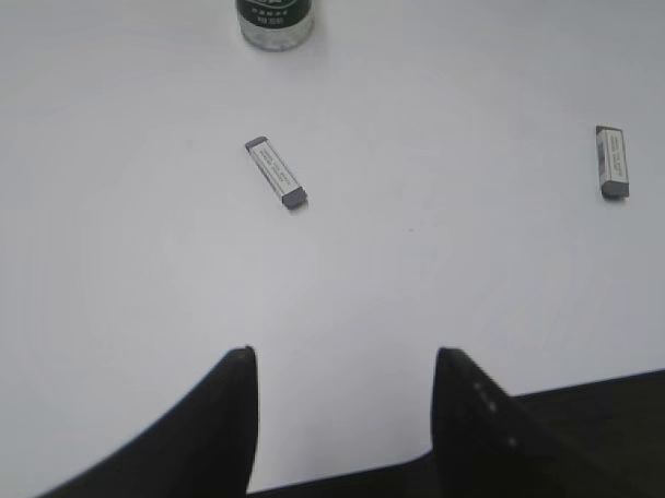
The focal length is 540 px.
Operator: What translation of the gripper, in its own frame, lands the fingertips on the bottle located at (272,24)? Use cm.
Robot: 4.9 cm left; 8.0 cm up; 33.2 cm forward
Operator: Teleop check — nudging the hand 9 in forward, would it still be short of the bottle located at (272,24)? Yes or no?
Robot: Yes
